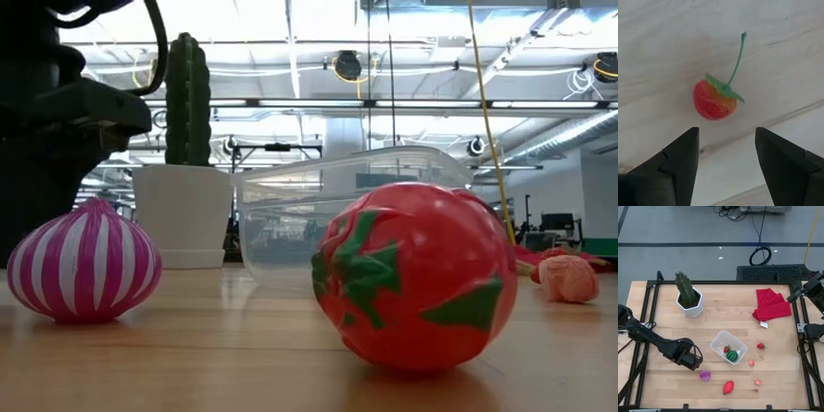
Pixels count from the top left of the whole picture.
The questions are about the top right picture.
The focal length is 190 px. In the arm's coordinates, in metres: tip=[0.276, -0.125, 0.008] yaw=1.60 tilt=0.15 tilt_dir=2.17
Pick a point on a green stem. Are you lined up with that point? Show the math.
Green stem: pixel (736, 66)
Where the gripper would land: (723, 125)
Error right in the image ≈ 0.008 m
Error up in the image ≈ 0.040 m
Image right, in the arm's axes = (cos(yaw), sin(yaw)) = (cos(1.60), sin(1.60)) = (-0.029, 1.000)
Image up, in the arm's axes = (-sin(yaw), cos(yaw)) = (-1.000, -0.029)
Move = error right × image right + error up × image up = 0.008 × (-0.029, 1.000) + 0.040 × (-1.000, -0.029) = (-0.040, 0.007) m
Target = tip + move = (0.276, -0.125) + (-0.040, 0.007) = (0.236, -0.118) m
Distance to move = √((-0.040)² + 0.007²) = 0.041 m
Lined up (within 0.02 m)? 0.041 ≥ 0.02, so no
